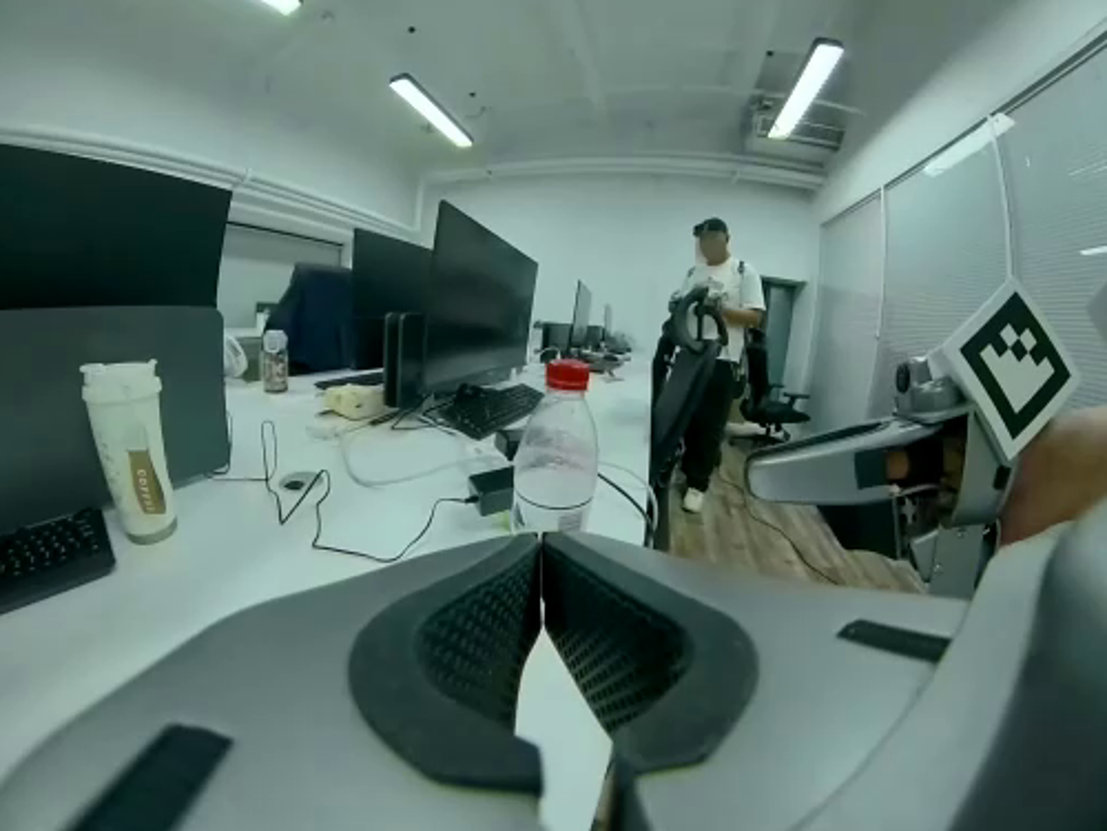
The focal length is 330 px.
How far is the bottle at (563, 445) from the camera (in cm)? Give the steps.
Actual size ≈ 5.8 cm
Endpoints: (519, 445), (596, 445)
Size in pixels = 596 − 519 = 77 px
Depth = focal length × actual size ÷ size in pixels = 330 × 5.8 ÷ 77 = 24.9 cm
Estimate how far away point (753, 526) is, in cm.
162.1
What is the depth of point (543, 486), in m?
0.239
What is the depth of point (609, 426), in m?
0.868
